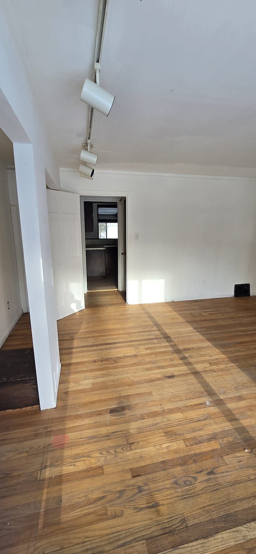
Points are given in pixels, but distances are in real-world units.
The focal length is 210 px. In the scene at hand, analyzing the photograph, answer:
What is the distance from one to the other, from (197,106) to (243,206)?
3.28 m

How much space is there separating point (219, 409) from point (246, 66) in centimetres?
249

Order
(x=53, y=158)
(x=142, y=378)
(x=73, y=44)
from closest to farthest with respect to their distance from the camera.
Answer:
(x=73, y=44) < (x=142, y=378) < (x=53, y=158)

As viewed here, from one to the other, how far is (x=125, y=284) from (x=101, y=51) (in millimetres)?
4270

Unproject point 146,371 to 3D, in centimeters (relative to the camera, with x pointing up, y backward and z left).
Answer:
(-100, -227, -19)

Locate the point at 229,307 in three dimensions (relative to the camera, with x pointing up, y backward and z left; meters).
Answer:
(-0.59, -4.15, -1.97)

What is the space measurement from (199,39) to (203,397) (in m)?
2.50

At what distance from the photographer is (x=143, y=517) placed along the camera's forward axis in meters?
1.11

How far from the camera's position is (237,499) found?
3.88ft

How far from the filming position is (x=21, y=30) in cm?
111

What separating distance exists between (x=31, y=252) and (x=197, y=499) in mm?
1788

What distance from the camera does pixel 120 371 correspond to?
227 cm

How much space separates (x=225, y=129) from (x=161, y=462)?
2.96 metres

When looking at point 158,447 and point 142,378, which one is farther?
point 142,378

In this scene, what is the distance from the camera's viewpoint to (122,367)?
234cm

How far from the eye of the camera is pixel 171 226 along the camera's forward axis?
423cm

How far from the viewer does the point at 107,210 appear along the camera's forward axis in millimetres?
9383

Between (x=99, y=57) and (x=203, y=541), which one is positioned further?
(x=99, y=57)

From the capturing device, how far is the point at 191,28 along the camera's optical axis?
1.12m

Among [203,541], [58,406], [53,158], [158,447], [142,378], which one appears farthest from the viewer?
[53,158]

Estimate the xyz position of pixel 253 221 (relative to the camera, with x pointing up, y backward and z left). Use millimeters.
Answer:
(1194, -4617, -2693)

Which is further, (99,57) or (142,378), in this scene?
(142,378)

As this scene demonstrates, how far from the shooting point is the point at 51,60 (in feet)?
4.34
